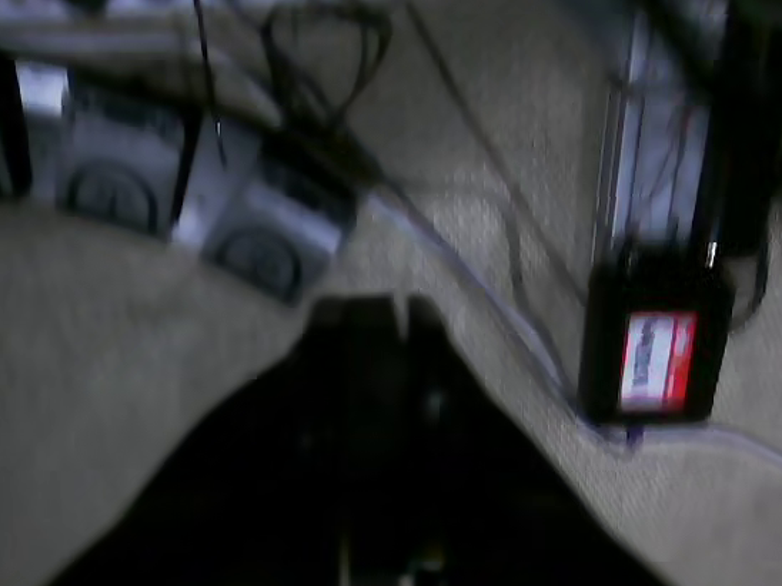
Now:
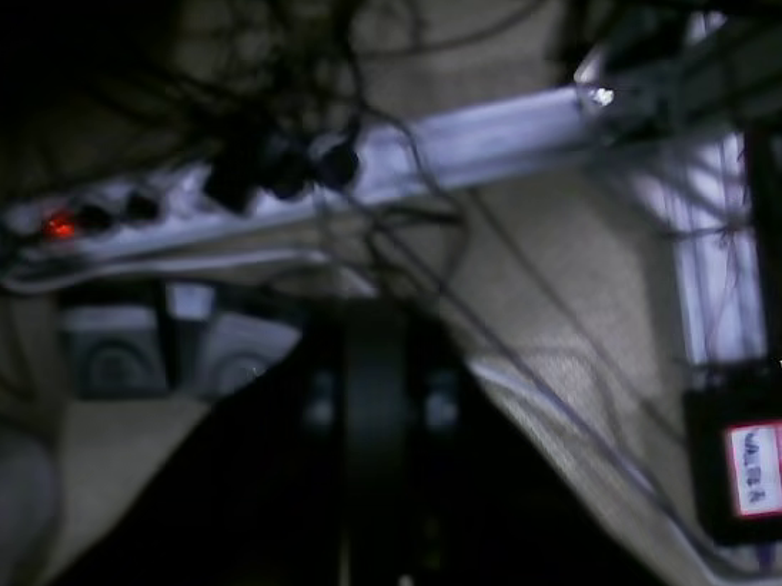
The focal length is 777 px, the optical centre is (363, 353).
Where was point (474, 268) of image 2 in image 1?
[389, 84]
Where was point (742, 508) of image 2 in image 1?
[625, 389]
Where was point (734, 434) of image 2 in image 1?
[635, 318]
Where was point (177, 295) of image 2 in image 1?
[25, 80]
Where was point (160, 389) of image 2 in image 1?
[7, 192]
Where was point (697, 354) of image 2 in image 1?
[617, 223]
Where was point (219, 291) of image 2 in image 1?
[76, 81]
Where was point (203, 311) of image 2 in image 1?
[58, 103]
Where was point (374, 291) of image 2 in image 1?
[271, 105]
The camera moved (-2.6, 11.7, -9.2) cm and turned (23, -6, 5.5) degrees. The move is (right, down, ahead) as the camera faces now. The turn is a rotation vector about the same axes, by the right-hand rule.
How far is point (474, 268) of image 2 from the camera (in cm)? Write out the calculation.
Match in image 1: (389, 84)
Lens distortion: small
Corrected for the turn = (389, 84) rotated by (-23, 6, -5.5) degrees = (458, 400)
Disparity in y = 400 − 268 = 132 px
Pixels from centre = 400 − 353 = 47 px
Depth = (focal length × move down − pixels from centre × move ahead) ÷ disparity = (777 × 11.7 − 47 × (-9.2)) ÷ 132 = (9090.9 − (-432.4)) ÷ 132 = 9523.3 ÷ 132 = 72.1 cm
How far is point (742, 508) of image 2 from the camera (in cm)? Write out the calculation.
Match in image 1: (625, 389)
Lens distortion: small
Corrected for the turn = (625, 389) rotated by (-23, 6, -5.5) degrees = (772, 700)
Disparity in y = 700 − 508 = 192 px
Pixels from centre = 700 − 353 = 347 px
Depth = (focal length × move down − pixels from centre × move ahead) ÷ disparity = (777 × 11.7 − 347 × (-9.2)) ÷ 192 = (9090.9 − (-3192.4)) ÷ 192 = 12283.3 ÷ 192 = 64.0 cm
